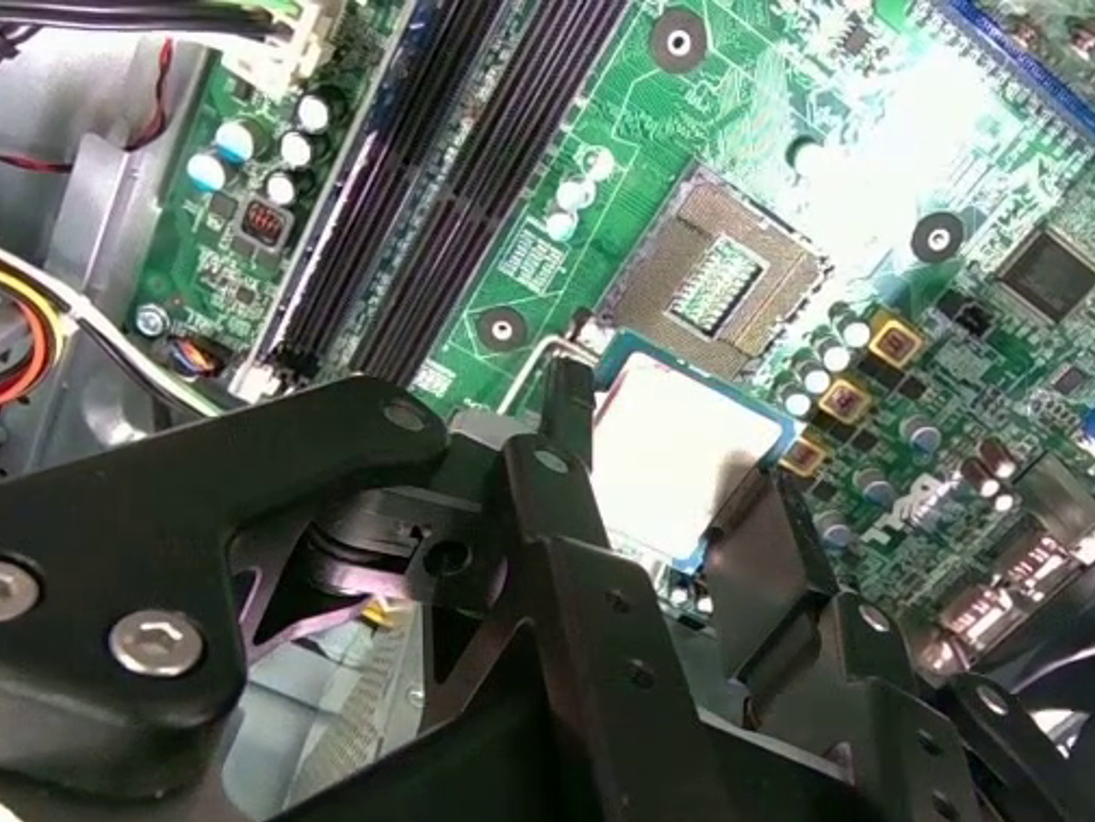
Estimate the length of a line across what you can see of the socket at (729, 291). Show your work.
True size ≈ 3.8 cm
Edge pixels: (648, 237), (778, 324)
Size in pixels = √((778 - 648)² + (324 - 237)²) = 156 px
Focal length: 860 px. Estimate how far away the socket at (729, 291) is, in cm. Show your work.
Distance from the camera = focal length · true size / size in pixels = 860 · 3.8 / 156 = 20.9 cm
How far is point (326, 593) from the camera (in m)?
0.103
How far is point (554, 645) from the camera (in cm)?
8.3
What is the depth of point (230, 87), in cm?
18.0
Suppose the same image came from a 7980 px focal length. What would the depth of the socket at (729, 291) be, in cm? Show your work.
Distance from the camera = focal length · true size / size in pixels = 7980 · 3.8 / 156 = 194.4 cm
